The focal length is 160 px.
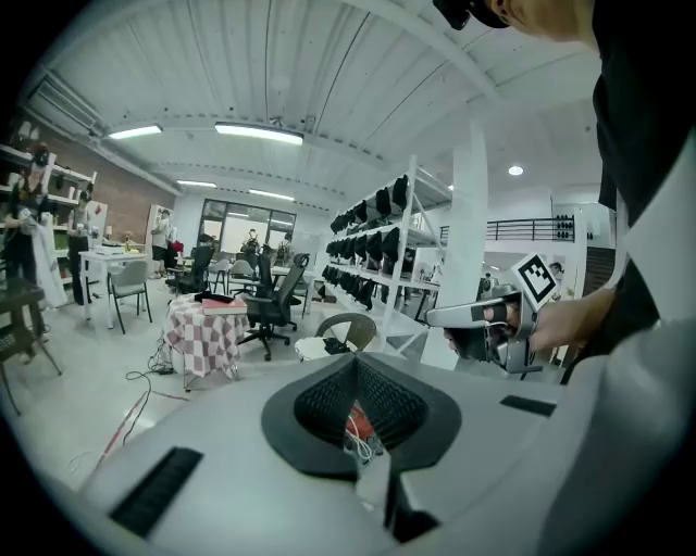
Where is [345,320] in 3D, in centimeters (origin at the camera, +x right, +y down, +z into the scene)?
(-3.2, 41.5, 145.4)

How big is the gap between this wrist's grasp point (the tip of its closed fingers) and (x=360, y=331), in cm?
127.1

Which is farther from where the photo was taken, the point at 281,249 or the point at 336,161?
the point at 281,249

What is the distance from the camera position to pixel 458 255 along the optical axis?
45.15 inches

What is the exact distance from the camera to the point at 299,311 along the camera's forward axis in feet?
9.904

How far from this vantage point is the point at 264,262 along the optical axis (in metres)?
1.886

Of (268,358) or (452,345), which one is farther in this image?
(268,358)

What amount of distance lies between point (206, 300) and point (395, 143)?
2.826 meters

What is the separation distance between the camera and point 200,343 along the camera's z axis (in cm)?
68.4

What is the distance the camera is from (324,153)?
247.4 centimetres

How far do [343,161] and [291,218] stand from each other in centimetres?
287.8

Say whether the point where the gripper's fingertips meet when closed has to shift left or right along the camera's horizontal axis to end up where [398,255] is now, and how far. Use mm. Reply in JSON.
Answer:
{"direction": "right", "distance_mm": 336}

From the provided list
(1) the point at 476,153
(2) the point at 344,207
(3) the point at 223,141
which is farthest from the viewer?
(2) the point at 344,207

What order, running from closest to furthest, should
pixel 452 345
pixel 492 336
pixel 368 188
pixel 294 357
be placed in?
pixel 492 336
pixel 452 345
pixel 294 357
pixel 368 188

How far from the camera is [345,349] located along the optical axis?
1197 mm

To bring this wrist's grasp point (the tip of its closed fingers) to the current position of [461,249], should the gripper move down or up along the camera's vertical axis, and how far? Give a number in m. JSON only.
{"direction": "up", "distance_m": 0.256}

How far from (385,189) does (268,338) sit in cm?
207.7

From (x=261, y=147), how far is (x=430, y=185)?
2.925 m

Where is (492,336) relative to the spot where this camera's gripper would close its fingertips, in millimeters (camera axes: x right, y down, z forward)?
(193, 33, 70)

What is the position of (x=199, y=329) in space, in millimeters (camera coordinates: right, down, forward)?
(-824, 302, 699)

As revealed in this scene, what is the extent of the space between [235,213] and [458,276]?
576.4cm

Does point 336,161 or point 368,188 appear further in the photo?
point 368,188

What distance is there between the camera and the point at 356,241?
165.8 cm

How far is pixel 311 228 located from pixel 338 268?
350.0cm

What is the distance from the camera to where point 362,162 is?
2.277 m

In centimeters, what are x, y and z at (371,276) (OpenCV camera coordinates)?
(19.7, 1.0, 142.2)

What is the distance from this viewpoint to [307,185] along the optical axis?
3.885 meters
